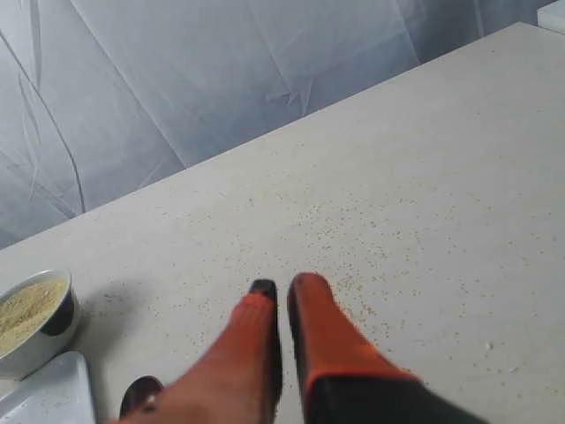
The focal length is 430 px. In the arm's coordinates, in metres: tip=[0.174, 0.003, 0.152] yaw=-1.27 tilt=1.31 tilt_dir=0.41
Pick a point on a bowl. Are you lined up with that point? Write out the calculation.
Bowl: at (38, 331)
Where the gripper would land if lowered vertically: below the picture
Offset right in the picture: about -0.297 m
Offset up in the picture: about 0.177 m
Picture right, in the arm's axes = (cos(yaw), sin(yaw)) = (cos(-1.27), sin(-1.27)) = (0.296, -0.955)
Picture up, in the arm's axes = (-sin(yaw), cos(yaw)) = (0.955, 0.296)
Move = offset right * picture right + offset up * picture up = -0.297 * (0.296, -0.955) + 0.177 * (0.955, 0.296) = (0.081, 0.336) m
Goal = tip + move = (0.174, 0.003) + (0.081, 0.336) = (0.255, 0.339) m
Length of the move = sqrt(0.081^2 + 0.336^2) = 0.346 m
Lined up (within 0.02 m)? 0.346 >= 0.02, so no
